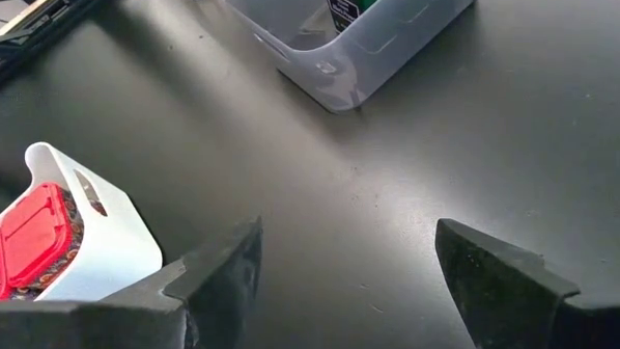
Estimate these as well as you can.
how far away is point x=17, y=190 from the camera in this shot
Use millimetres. The depth is 396 millimetres.
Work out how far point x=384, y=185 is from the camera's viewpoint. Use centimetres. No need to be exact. 25 centimetres or so.
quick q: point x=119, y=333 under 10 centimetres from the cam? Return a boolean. True
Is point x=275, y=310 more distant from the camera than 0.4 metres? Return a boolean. False
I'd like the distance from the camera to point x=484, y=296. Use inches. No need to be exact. Roughly 3 inches from the viewpoint.
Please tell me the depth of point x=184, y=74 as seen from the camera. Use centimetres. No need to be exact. 39 centimetres.
